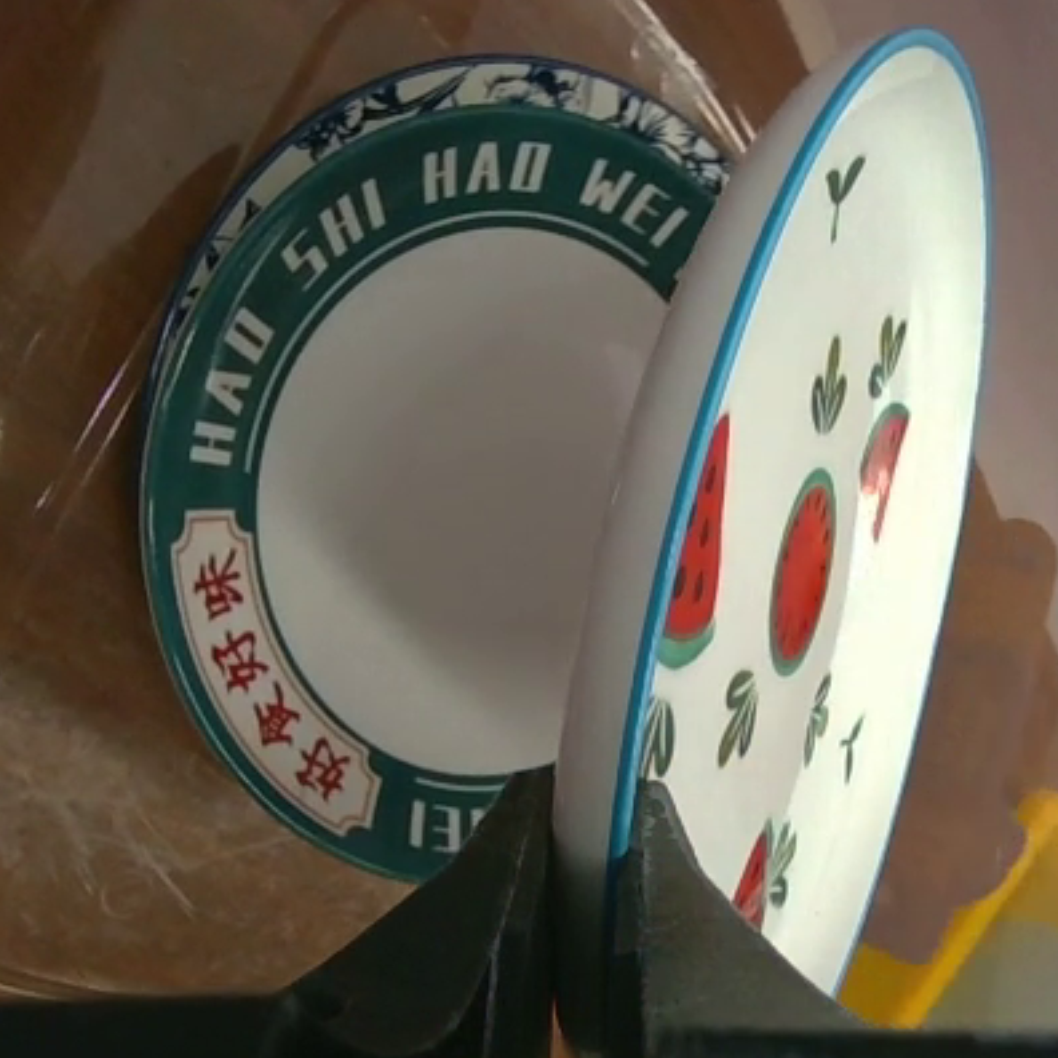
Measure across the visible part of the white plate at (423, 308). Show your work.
Real size ≈ 18.6 cm
Edge pixels: (279, 815), (498, 60)
Size in the image = √((498 - 279)² + (815 - 60)²) = 786 px
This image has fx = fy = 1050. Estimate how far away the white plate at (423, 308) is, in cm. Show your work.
Distance from the camera = focal length × real size / size in the image = 1050 × 18.6 / 786 = 24.8 cm
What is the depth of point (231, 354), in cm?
22.3
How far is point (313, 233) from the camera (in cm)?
22.8
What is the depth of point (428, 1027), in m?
0.068
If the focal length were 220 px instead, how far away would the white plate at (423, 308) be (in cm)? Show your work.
Distance from the camera = focal length × real size / size in the image = 220 × 18.6 / 786 = 5.2 cm
